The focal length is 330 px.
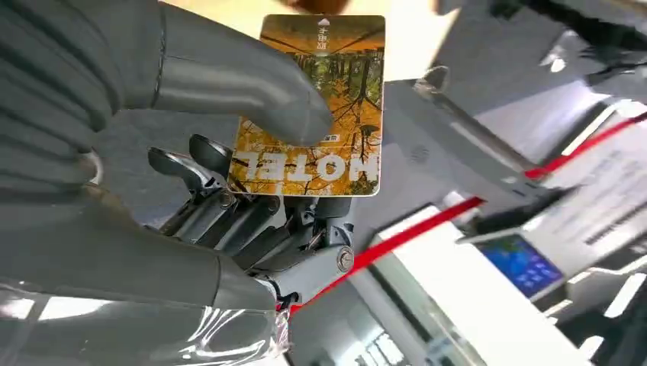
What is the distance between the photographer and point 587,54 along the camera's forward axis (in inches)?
61.72

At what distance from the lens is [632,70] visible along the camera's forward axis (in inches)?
55.72

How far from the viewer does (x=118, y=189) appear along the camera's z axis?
1.426 meters

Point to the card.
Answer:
[356,114]
